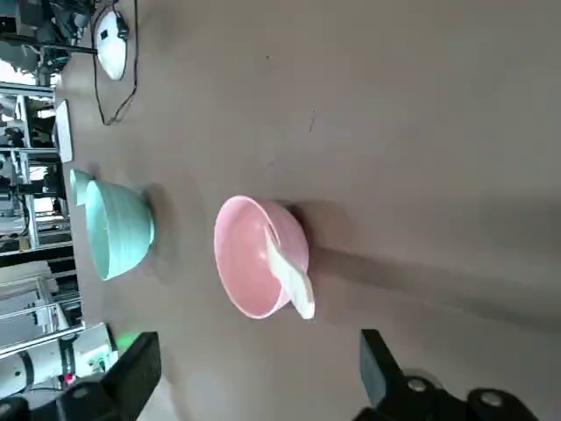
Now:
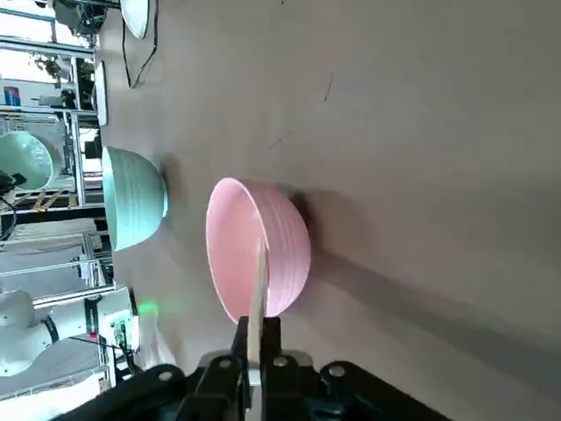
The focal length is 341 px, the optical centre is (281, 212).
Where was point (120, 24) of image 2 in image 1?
[89, 66]
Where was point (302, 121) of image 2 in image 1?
[292, 148]
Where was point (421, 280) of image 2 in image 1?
[398, 257]
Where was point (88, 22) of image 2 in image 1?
[50, 63]
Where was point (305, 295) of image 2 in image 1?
hidden
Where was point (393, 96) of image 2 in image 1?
[364, 127]
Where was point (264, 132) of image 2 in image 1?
[257, 158]
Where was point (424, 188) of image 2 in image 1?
[393, 190]
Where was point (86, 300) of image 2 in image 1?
[60, 340]
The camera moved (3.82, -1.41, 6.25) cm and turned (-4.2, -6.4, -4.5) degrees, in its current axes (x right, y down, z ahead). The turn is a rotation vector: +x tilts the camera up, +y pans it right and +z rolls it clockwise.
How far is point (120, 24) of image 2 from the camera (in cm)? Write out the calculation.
Match in image 1: (89, 66)
Lens distortion: small
Without the rotation = (89, 66) rotated by (4.2, 6.4, 4.5) degrees = (143, 31)
Disparity in x = 143 − 120 = 23 px
Pixels from centre = 143 − 281 = -138 px
Depth = (focal length × move right − pixels from centre × move ahead) ÷ disparity = (341 × 3.82 − (-138) × 6.25) ÷ 23 = (1302.62 − (-862.5)) ÷ 23 = 2165.12 ÷ 23 = 94.1 cm
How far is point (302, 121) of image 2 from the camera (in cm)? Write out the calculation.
Match in image 1: (292, 148)
Lens distortion: small
Without the rotation = (292, 148) rotated by (4.2, 6.4, 4.5) degrees = (337, 123)
Disparity in x = 337 − 302 = 35 px
Pixels from centre = 337 − 281 = 56 px
Depth = (focal length × move right − pixels from centre × move ahead) ÷ disparity = (341 × 3.82 − 56 × 6.25) ÷ 35 = (1302.62 − 350) ÷ 35 = 952.62 ÷ 35 = 27.2 cm
